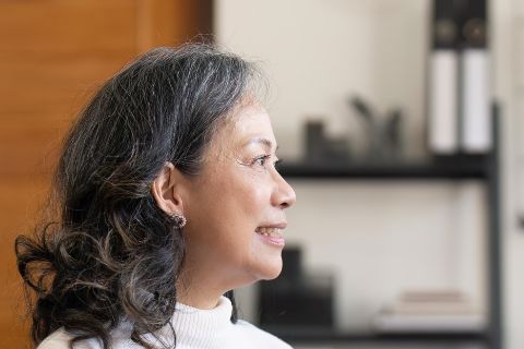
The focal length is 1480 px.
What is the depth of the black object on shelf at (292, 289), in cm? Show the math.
Edges: (295, 243), (295, 332)
Real span ≈ 23.9 cm
Apparent span = 332 - 243 = 89 px
Distance from the camera = focal length * real span / apparent span = 1480 * 23.9 / 89 = 397.4 cm
